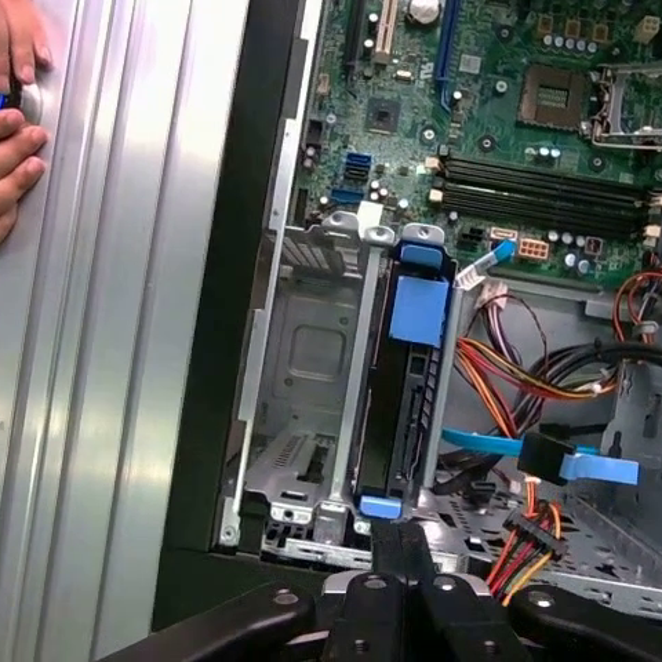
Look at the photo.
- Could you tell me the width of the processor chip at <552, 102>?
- Approx. 4.1 cm.
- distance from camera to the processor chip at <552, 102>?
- Approx. 35.9 cm.
